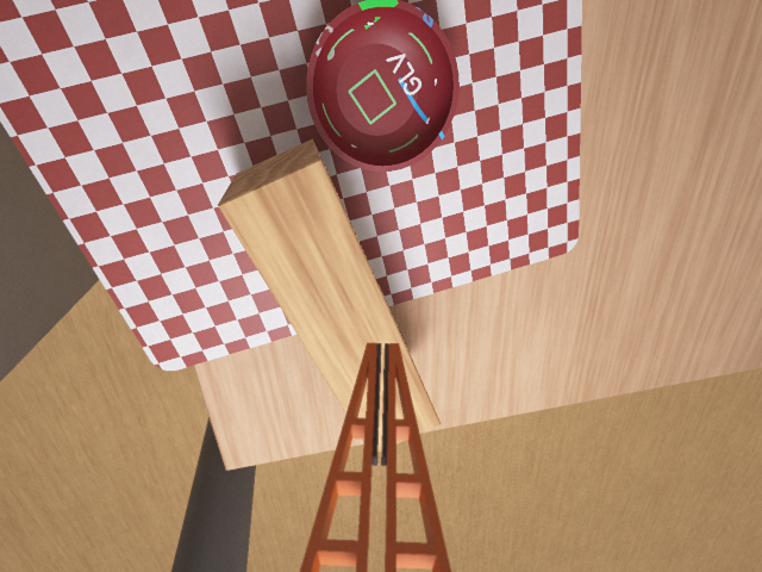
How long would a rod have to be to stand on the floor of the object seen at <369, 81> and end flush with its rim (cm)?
2.5 cm

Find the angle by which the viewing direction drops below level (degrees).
61 deg

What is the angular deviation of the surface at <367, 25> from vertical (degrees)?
46 deg

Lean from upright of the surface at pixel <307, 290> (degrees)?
90 deg

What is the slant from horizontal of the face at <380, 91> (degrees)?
0 deg

